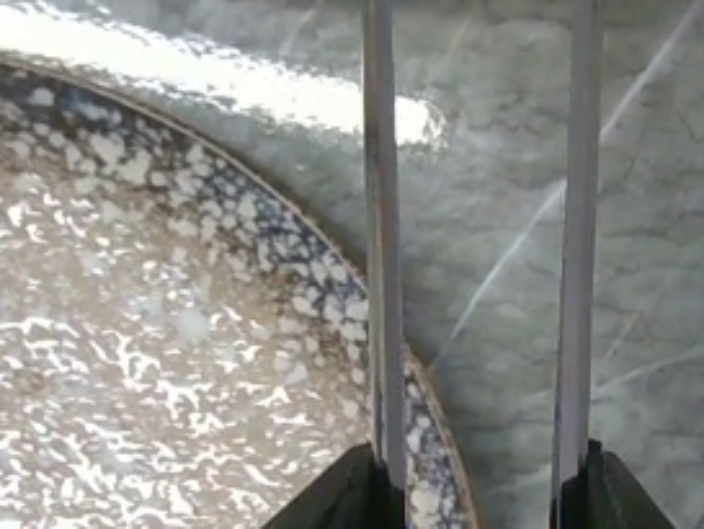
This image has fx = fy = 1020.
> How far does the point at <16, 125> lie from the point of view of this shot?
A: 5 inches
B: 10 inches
B
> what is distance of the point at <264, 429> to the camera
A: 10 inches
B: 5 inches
A
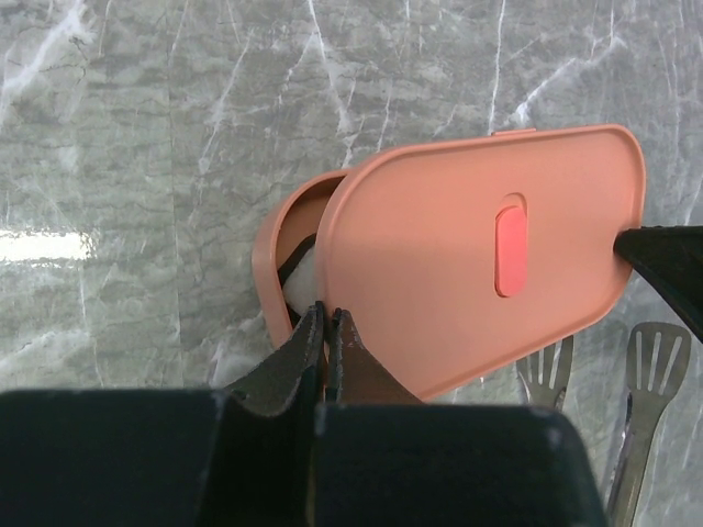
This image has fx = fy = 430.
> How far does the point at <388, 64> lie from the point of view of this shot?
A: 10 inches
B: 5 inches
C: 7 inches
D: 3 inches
A
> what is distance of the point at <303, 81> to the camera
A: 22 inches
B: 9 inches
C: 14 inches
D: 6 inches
B
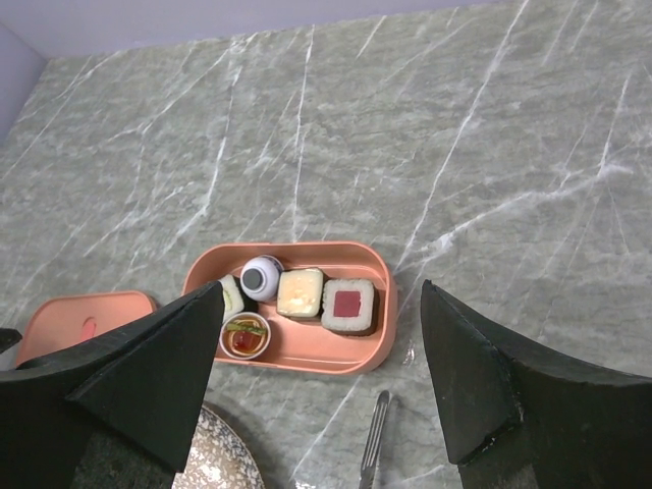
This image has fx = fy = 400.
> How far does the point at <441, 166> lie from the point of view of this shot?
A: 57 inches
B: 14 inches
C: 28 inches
B
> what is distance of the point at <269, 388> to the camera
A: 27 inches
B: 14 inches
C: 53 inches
B
